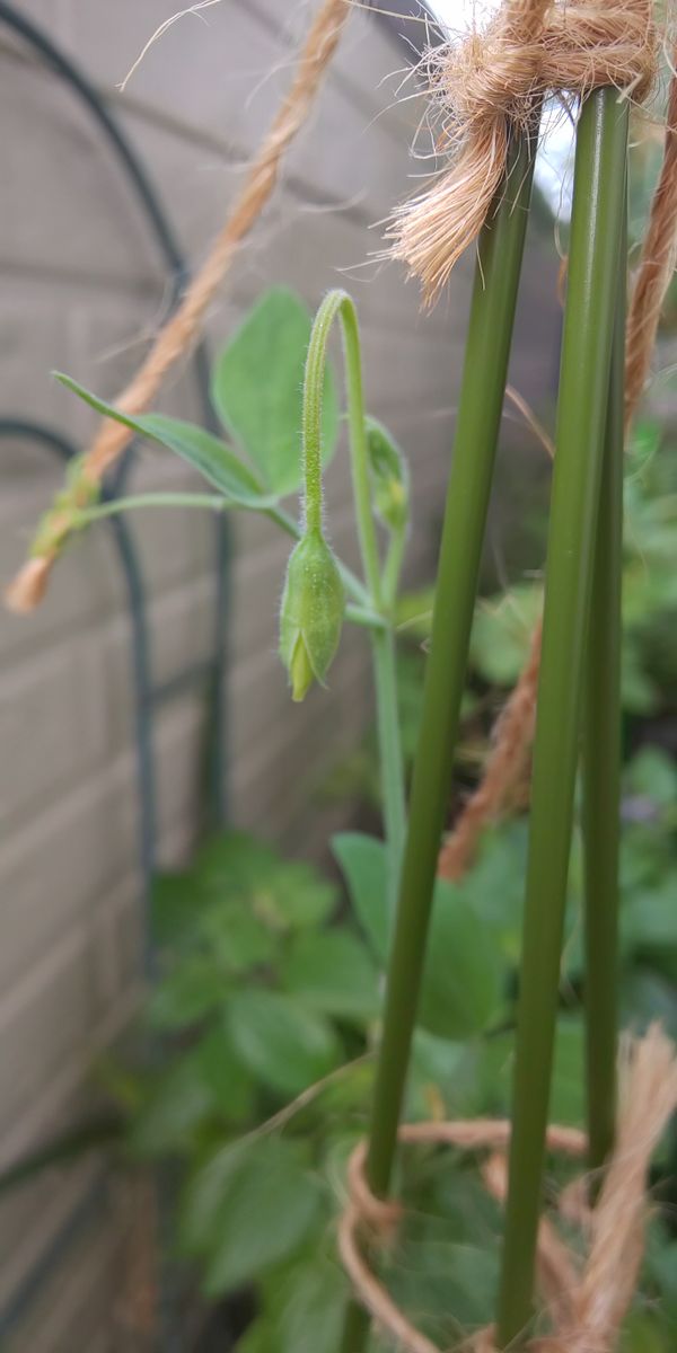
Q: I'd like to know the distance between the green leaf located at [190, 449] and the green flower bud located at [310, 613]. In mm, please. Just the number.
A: 36
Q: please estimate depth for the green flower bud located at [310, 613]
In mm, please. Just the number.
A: 163
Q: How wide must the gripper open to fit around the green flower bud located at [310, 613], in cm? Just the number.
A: 0.8
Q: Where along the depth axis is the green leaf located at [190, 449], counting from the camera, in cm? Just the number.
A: 18.2
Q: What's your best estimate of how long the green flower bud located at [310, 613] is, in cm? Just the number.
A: 2.2
